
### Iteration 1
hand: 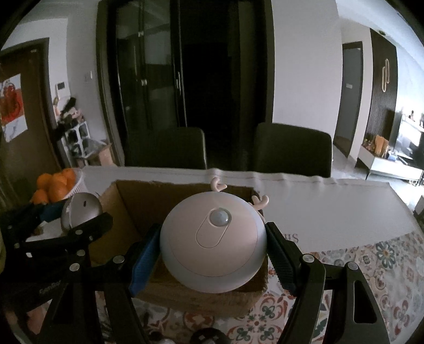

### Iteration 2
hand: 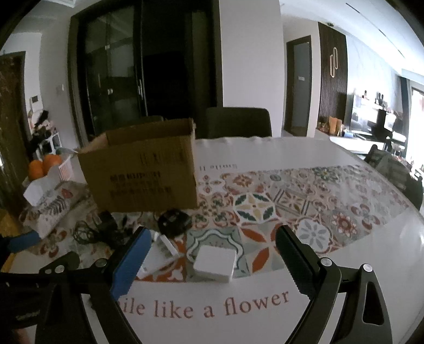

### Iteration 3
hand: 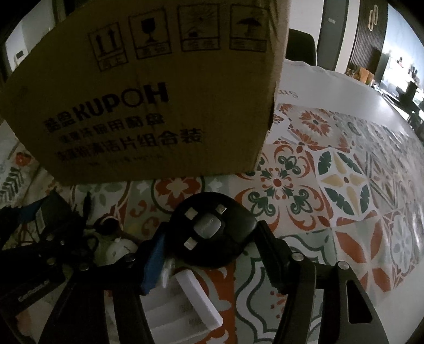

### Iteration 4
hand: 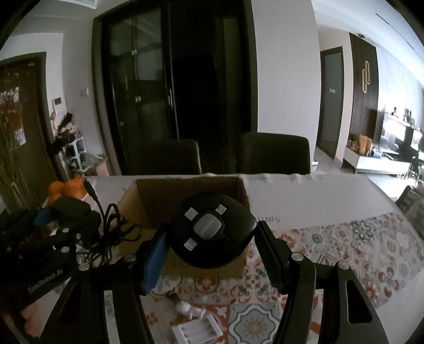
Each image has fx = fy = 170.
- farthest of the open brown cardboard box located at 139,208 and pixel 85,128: pixel 85,128
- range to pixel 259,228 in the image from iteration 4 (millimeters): 101
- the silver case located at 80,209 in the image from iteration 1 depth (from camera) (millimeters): 125
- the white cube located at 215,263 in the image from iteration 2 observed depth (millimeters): 200
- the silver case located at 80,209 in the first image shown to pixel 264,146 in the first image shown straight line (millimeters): 667
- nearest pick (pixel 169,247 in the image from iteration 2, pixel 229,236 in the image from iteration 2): pixel 169,247 in the image from iteration 2
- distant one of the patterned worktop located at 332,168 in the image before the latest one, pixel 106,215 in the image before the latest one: patterned worktop located at 332,168 in the image before the latest one
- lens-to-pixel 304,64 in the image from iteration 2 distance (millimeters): 2308
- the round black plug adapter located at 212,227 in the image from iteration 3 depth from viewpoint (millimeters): 98
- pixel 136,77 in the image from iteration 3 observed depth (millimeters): 68
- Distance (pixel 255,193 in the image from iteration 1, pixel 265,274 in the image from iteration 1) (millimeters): 114
